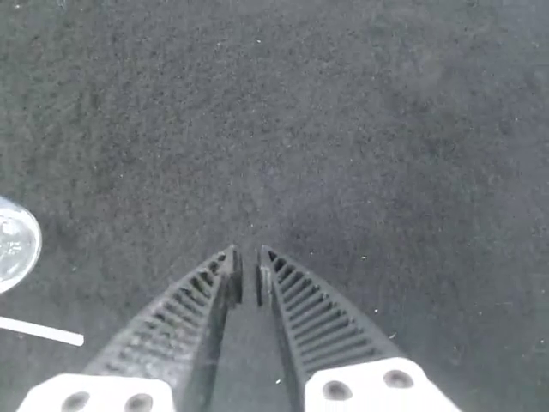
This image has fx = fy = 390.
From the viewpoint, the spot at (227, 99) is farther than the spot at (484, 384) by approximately 3 cm.
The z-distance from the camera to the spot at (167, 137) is 18 cm.
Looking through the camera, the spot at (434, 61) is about 19 cm away.
